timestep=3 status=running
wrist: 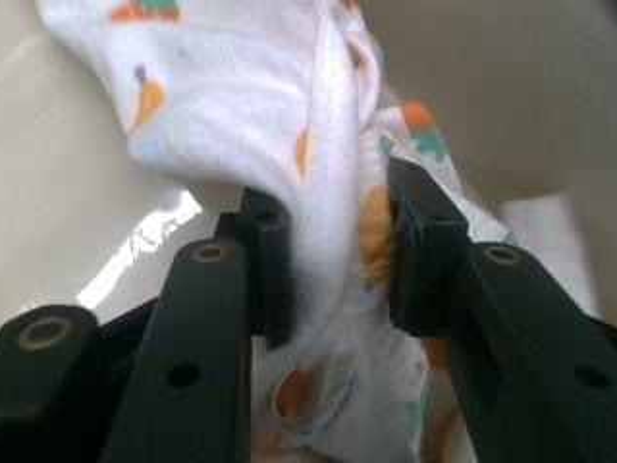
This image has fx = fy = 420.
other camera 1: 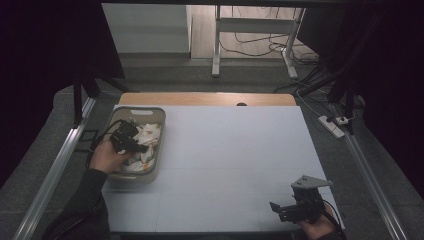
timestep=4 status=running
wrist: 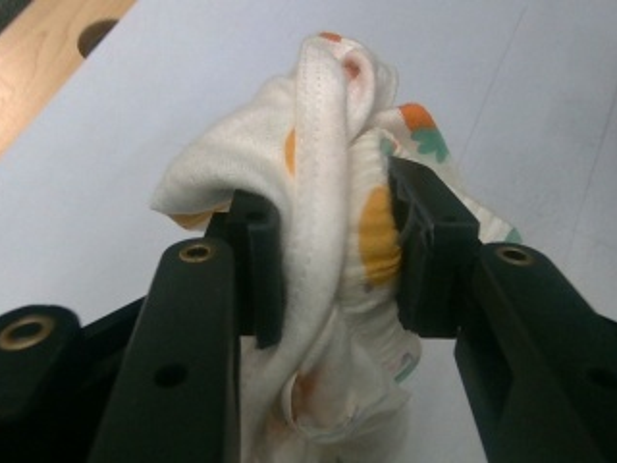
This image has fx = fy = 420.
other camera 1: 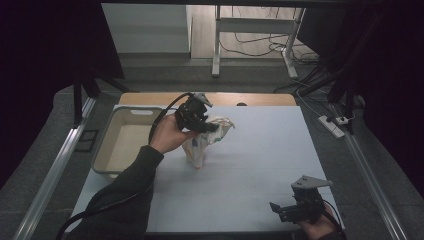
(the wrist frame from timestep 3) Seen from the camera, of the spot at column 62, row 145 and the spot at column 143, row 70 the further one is the spot at column 62, row 145.
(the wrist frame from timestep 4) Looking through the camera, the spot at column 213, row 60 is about 13.3 inches away.
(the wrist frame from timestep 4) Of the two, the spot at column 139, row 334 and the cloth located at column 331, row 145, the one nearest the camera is the spot at column 139, row 334.
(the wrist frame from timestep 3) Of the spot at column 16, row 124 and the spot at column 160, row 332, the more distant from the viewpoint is the spot at column 16, row 124.
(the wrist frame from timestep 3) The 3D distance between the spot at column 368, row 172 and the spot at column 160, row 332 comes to 2.4 inches.
